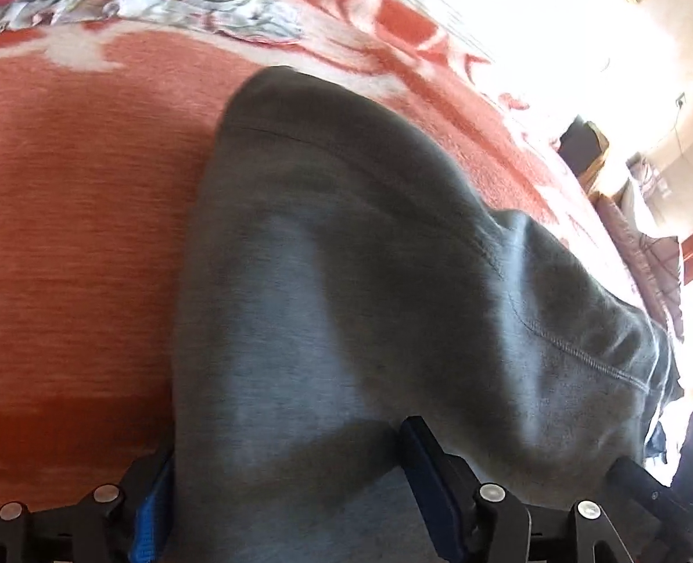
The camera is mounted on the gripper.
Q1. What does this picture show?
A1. A grey piece of clothing lies on an orange-red and cream patterned blanket, with black gripper parts along the bottom edge.

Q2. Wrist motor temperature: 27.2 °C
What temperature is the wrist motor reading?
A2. 27.2 °C

Q3. Is the spot at pixel [393, 311] nearer the camera than the spot at pixel [338, 422], or is it the reverse?
A3. the spot at pixel [338, 422]

Q4. What depth would a depth sensor at the camera report for the spot at pixel [94, 129]? No need to be exact.
A4. 141 mm

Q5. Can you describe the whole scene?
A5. A grey garment with visible stitching is spread on an orange-red blanket with a cream pattern. Black gripper parts with round silver fasteners show along the bottom of the view. The upper right is very bright, with some blurry items and a pale wall in the background.

